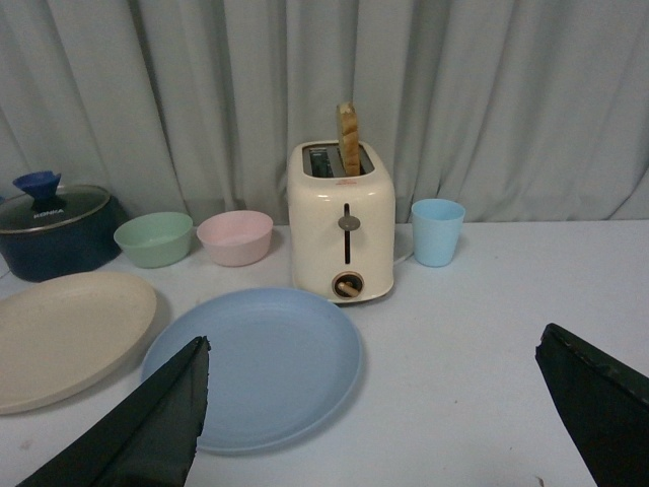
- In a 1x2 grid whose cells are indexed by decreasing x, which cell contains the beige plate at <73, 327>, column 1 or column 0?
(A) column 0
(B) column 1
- B
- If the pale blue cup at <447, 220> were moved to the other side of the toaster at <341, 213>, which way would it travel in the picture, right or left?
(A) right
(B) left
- B
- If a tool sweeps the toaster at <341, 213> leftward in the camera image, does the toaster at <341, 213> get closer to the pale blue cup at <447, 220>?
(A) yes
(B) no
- B
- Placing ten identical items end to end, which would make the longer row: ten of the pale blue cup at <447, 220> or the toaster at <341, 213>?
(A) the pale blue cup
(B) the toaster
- B
